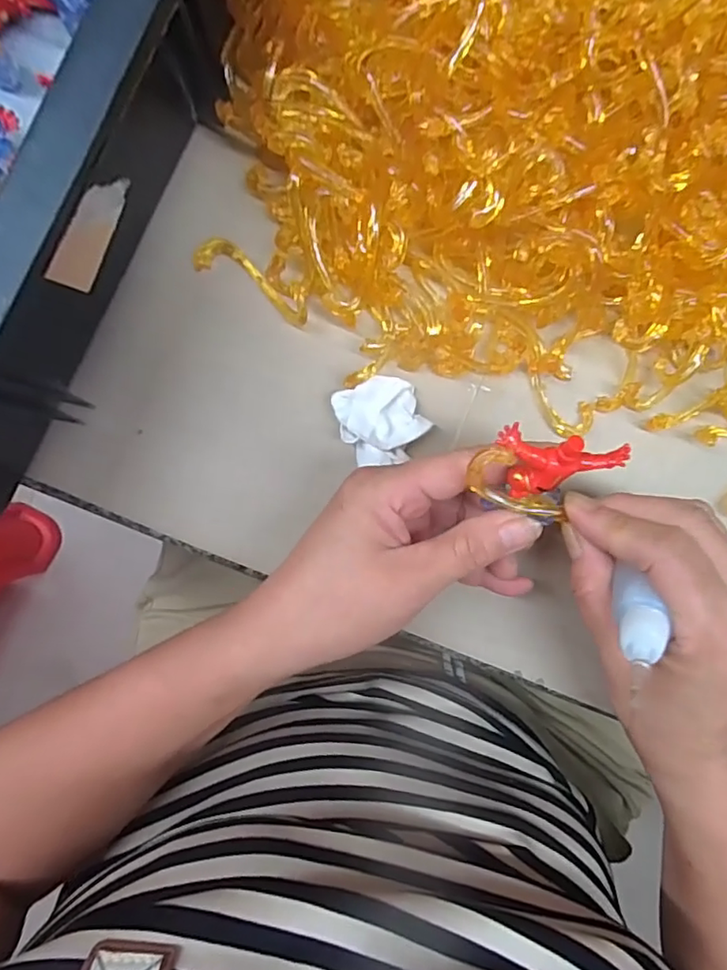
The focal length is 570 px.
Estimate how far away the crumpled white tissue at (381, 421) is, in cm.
27.0
